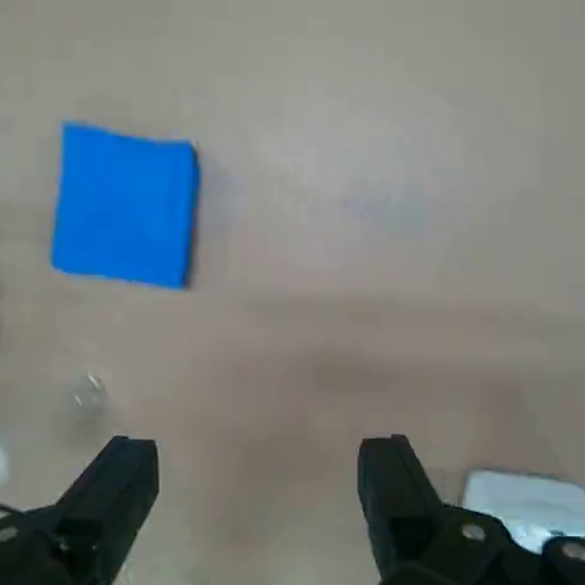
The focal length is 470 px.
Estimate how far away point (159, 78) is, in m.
0.592
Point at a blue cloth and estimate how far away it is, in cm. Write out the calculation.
Position in the image: (129, 189)
Endpoints: (114, 276), (134, 138)
Size in the image = sqrt((134 - 114)^2 + (276 - 138)^2) = 139 px
Real size: about 17.8 cm
Distance from the camera = focal length * real size / size in the image = 470 * 17.8 / 139 = 60.2 cm
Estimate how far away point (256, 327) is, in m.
0.627
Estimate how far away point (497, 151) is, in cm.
55.5
